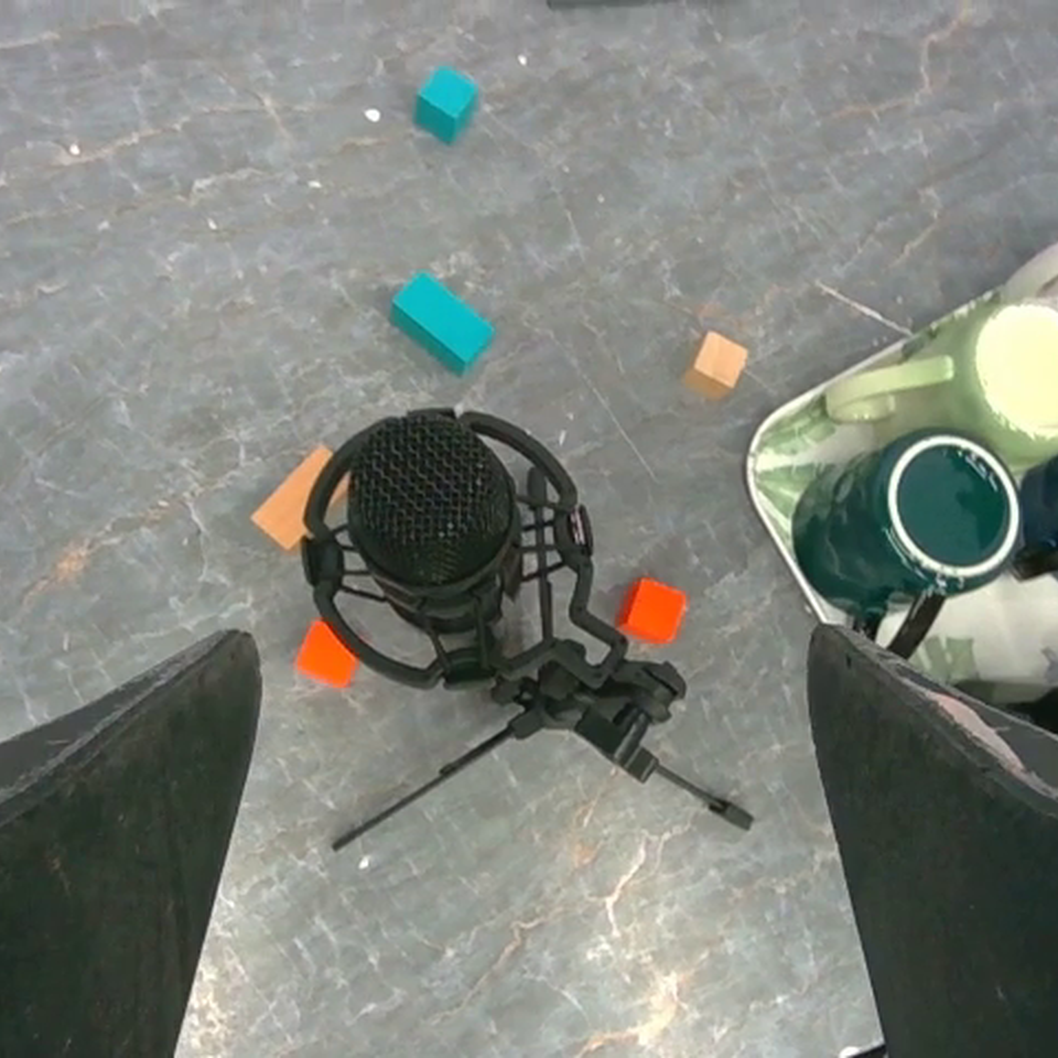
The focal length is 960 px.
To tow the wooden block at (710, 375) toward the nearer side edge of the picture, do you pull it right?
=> yes
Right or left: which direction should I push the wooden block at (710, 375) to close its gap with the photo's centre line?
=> left
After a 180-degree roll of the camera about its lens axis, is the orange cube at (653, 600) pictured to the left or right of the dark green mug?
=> right
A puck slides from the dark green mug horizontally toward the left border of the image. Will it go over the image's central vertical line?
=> yes
